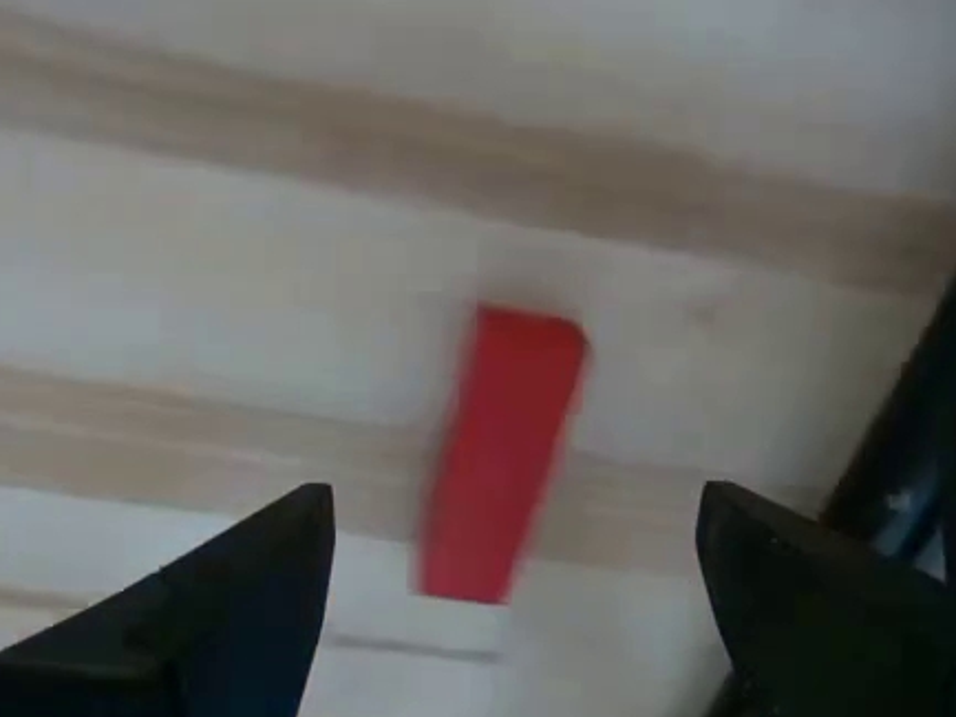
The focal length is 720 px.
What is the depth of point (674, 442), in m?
0.183
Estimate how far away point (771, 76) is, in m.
0.140
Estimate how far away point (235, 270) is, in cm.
15.8
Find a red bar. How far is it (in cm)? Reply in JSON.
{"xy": [502, 453], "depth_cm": 17.2}
